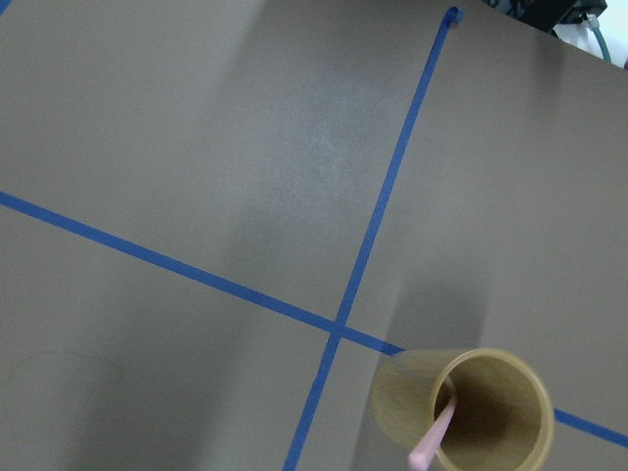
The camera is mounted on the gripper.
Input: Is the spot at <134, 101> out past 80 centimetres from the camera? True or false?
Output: False.
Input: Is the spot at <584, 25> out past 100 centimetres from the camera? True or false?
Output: False.
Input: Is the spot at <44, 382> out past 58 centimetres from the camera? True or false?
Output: False.
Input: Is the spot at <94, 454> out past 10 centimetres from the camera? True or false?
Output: True.
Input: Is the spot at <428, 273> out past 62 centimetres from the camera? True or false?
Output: False.
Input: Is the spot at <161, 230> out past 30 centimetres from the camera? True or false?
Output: True.
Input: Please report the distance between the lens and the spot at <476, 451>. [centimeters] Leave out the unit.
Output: 31.8
